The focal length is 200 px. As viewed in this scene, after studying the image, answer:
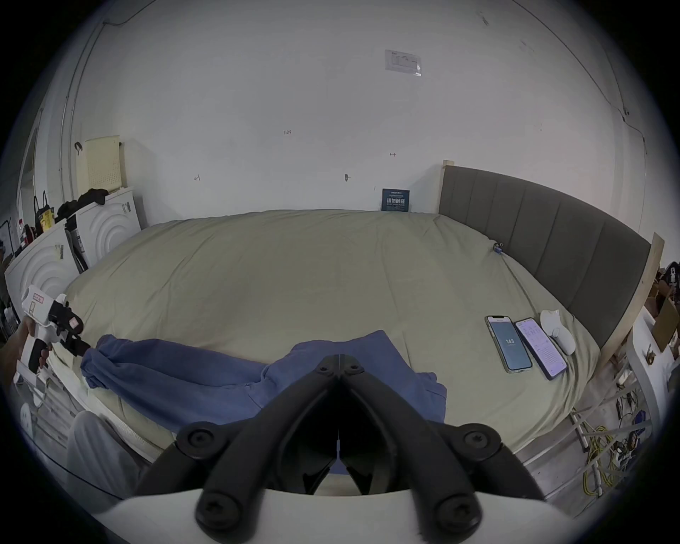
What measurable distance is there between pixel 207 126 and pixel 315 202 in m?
0.889

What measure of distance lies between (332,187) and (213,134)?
850 millimetres

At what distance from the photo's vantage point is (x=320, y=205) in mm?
1178

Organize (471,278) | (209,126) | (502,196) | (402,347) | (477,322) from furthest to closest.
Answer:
(209,126) → (502,196) → (471,278) → (477,322) → (402,347)

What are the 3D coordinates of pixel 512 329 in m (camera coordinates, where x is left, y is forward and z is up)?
(-0.371, 0.319, -0.123)

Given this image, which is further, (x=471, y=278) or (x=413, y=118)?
(x=413, y=118)

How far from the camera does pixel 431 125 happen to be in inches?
36.41

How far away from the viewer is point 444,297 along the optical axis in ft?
1.383

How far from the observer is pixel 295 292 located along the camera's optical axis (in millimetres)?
434

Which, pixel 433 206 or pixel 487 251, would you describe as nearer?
pixel 487 251

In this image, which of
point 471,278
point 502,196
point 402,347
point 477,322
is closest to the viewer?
point 402,347

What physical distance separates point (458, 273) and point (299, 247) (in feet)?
1.586

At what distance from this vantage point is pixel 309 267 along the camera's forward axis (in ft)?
1.716

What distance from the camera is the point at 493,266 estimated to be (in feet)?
1.686

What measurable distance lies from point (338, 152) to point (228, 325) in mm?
1062

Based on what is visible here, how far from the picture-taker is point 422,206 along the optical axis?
1.195m

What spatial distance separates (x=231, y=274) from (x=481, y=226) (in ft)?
3.094

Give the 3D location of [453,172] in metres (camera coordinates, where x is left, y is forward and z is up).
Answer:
(-0.619, 0.906, 0.546)

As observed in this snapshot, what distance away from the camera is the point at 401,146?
1.003m

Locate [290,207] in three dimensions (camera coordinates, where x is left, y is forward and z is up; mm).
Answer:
(307, 1171, 396)

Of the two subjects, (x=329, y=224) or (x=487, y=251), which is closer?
(x=487, y=251)

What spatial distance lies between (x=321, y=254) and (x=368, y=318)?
277 millimetres

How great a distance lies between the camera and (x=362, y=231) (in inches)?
29.91
